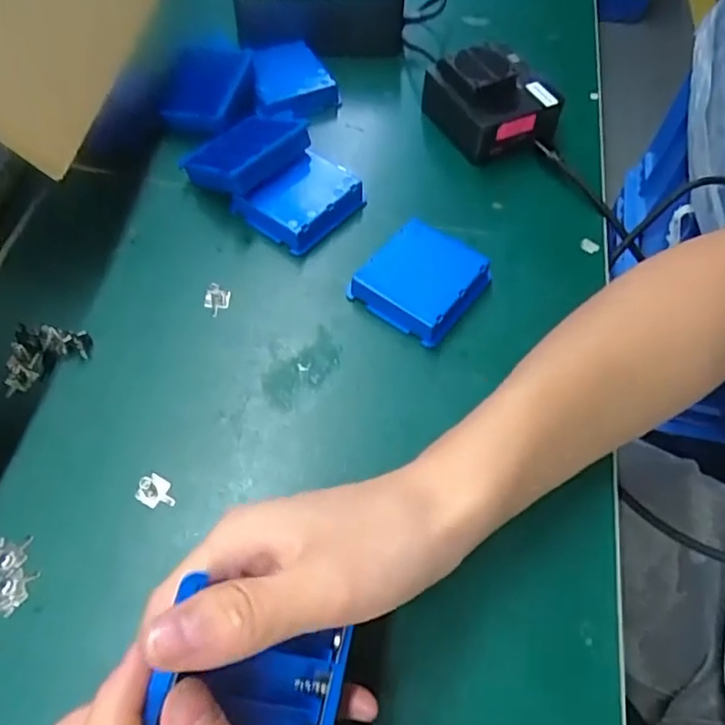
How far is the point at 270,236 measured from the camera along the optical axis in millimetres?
388

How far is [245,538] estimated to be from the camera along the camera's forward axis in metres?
0.213

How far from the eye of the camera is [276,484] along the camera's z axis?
0.303 meters

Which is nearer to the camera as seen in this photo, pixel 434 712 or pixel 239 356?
pixel 434 712

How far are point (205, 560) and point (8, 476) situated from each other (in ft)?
0.500

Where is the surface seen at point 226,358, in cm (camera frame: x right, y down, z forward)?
(-7.7, -0.2, 34.2)

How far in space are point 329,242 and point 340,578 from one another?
245 millimetres

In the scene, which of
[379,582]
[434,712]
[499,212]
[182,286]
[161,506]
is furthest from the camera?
[499,212]

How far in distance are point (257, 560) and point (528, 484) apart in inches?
4.69

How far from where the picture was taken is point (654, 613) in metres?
0.410

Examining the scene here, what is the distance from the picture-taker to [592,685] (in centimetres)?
26.6

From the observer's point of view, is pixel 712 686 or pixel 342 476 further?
pixel 712 686

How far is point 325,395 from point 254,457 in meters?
0.051

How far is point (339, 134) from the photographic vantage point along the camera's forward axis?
1.467ft

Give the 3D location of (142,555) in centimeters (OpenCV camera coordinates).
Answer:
(-10.4, 9.1, 28.5)

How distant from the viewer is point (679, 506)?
397 millimetres

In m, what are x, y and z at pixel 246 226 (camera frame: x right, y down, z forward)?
(-0.076, -0.089, 0.396)

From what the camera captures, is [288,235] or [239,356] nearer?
[239,356]

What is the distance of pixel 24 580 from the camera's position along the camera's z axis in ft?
0.899

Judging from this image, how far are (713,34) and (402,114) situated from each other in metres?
0.400

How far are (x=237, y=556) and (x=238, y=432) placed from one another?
0.116m

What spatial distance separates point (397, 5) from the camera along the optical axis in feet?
1.547

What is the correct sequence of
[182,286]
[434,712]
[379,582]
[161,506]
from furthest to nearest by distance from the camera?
[182,286]
[161,506]
[434,712]
[379,582]
